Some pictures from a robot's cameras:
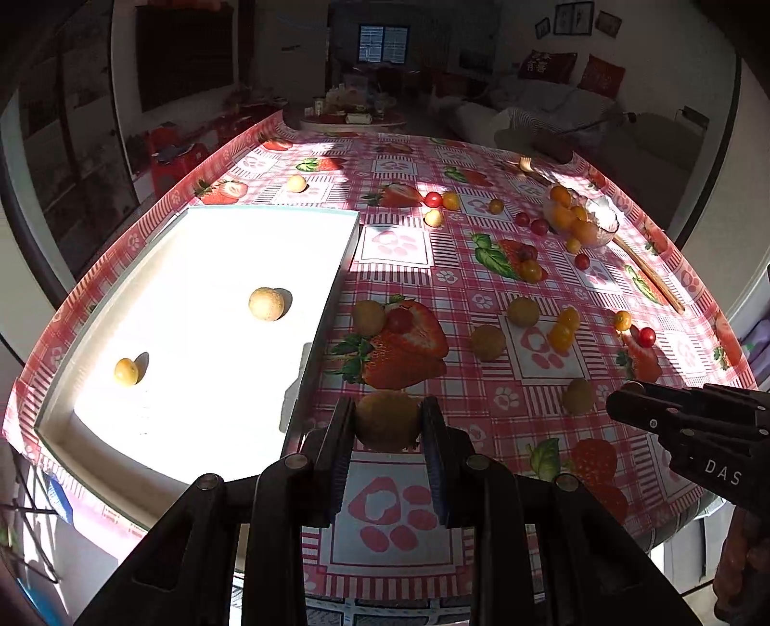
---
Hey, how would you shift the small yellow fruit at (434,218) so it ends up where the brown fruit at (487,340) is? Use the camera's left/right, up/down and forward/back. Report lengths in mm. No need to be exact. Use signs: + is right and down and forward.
[18, 131, -114]

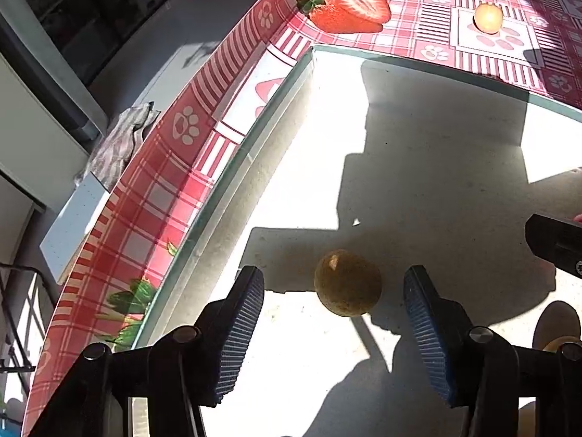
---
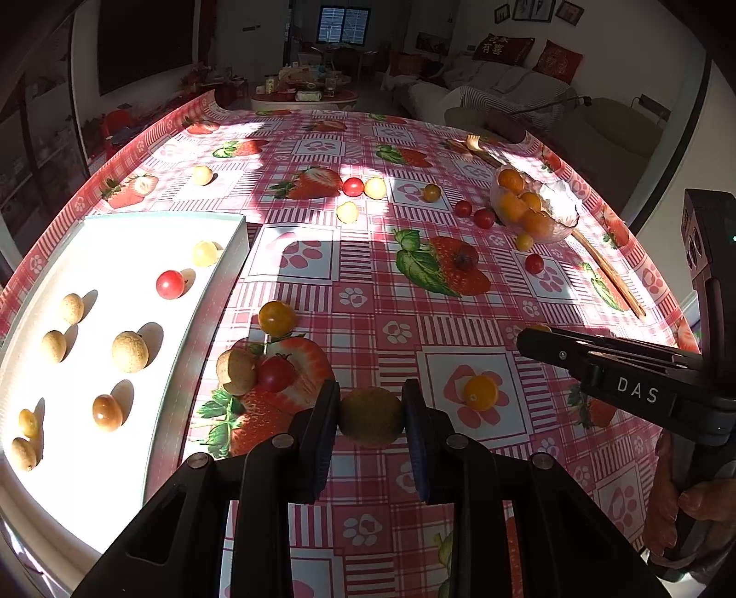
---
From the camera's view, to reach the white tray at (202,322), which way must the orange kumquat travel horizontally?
left

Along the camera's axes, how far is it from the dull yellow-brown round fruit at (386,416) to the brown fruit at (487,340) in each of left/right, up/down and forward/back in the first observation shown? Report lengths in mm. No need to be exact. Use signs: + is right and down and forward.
[70, -24, 93]

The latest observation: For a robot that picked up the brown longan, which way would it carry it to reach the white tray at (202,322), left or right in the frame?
left

